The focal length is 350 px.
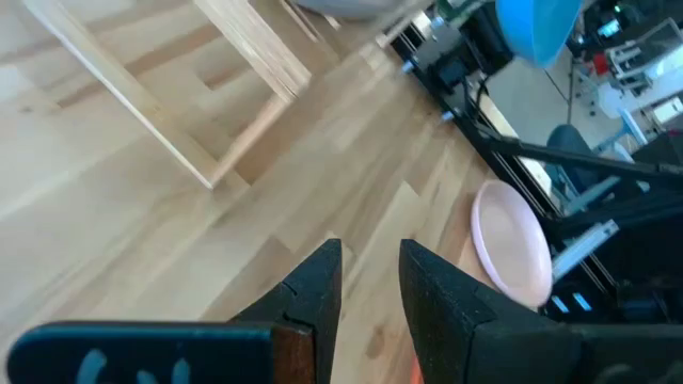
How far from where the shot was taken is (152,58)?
0.31m

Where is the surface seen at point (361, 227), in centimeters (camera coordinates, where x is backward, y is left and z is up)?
(-38.9, -2.0, -3.7)

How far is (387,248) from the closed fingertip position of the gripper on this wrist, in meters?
0.30

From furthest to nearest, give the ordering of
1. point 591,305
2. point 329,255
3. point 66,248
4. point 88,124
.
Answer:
point 591,305, point 88,124, point 66,248, point 329,255

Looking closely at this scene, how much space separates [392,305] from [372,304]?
0.03 meters

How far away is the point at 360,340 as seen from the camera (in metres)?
0.34

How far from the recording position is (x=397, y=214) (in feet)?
1.43

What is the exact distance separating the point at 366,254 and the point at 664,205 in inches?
19.78

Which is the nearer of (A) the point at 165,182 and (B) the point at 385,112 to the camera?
(A) the point at 165,182

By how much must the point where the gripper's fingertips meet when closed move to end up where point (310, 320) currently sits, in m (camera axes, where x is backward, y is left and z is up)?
(0.051, 0.016, -0.002)

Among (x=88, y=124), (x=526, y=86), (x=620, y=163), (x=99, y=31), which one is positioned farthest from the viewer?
(x=526, y=86)

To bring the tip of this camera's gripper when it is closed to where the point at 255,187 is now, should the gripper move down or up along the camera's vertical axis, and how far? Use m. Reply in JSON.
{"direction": "up", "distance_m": 0.027}

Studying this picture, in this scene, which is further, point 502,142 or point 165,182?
point 502,142

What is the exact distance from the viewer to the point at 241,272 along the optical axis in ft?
0.96

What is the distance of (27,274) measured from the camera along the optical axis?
0.694 ft

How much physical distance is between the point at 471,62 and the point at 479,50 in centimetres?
2.5

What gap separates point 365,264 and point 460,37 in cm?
39.2

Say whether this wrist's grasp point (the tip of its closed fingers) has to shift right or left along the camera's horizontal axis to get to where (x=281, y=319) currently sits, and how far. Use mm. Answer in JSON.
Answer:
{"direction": "left", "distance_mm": 21}

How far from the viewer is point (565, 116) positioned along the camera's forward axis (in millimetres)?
3447

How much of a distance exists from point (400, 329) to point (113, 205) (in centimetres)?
29.4

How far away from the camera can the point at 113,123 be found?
27.2 centimetres

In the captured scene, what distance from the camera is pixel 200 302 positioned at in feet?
0.87

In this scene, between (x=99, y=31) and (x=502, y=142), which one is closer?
(x=99, y=31)

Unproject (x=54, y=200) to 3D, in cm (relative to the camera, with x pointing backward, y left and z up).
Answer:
(-23.3, 19.7, -0.3)

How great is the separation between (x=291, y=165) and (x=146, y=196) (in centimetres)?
14.1

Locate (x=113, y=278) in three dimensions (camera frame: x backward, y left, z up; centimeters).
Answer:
(-23.7, 15.9, -5.8)

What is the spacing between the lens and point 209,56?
1.143ft
